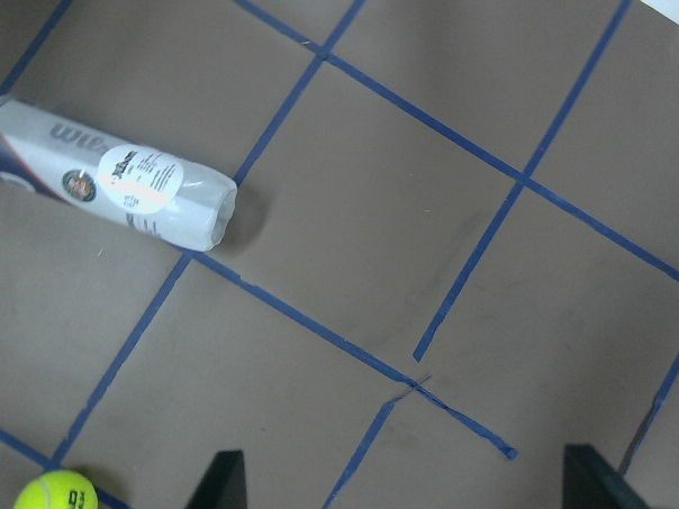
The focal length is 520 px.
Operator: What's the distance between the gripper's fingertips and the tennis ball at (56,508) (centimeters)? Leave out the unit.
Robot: 40.2
